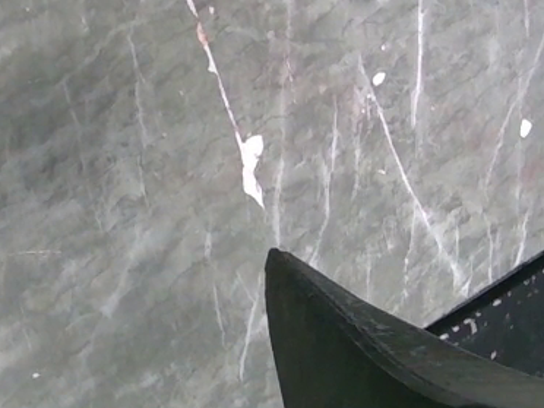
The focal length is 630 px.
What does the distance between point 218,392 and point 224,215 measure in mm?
83

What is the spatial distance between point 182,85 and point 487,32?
18.3cm

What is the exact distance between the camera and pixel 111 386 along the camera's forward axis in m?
0.268

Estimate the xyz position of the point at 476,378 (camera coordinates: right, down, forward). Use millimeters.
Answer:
(24, 21, 82)

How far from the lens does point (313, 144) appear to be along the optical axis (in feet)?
1.024

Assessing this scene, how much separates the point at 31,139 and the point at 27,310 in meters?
0.070

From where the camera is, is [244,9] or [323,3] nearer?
[244,9]

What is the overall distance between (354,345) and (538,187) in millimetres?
335

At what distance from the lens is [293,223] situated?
1.018 ft

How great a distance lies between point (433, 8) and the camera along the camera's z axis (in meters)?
0.344

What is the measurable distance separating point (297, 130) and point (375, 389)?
0.747 ft

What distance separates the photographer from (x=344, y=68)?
318 mm

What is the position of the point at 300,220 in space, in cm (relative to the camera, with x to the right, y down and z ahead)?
(1.2, 0.8, 31.2)

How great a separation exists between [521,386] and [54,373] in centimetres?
21.5

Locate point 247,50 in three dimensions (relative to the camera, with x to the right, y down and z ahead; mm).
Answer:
(-12, -69, 288)

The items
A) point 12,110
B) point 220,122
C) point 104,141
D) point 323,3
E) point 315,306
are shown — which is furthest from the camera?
point 323,3

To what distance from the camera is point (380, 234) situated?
34.0cm

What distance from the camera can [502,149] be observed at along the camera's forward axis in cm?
38.0

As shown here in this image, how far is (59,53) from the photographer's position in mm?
241

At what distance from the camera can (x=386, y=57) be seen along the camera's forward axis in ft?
1.086

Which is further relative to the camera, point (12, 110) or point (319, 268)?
point (319, 268)

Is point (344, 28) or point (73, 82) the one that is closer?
point (73, 82)

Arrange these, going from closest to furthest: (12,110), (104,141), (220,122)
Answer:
(12,110), (104,141), (220,122)
